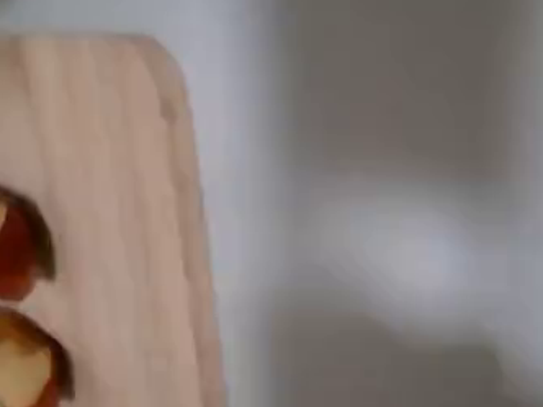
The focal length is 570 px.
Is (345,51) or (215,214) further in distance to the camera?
(215,214)

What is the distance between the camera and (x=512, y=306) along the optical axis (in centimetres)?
7.9

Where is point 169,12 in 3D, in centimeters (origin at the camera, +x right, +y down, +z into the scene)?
(-1.8, -3.4, 10.5)

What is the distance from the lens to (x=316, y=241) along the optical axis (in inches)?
3.86

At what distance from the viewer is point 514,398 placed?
82mm

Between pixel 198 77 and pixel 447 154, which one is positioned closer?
pixel 447 154

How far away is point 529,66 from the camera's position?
70 mm

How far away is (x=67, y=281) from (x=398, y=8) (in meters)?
0.114

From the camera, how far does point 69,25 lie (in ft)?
0.402

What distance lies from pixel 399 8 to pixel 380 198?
0.027m

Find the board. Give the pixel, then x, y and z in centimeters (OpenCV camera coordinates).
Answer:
(121,144), at (-3.1, -1.2, 12.2)

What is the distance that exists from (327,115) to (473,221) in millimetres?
28

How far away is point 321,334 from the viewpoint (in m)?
0.103

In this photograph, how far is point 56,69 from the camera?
0.128 m

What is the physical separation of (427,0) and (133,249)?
84mm

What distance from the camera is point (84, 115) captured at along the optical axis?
127 millimetres

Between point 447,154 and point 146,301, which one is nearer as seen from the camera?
point 447,154

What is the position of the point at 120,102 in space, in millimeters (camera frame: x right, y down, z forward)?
(-30, -20, 118)
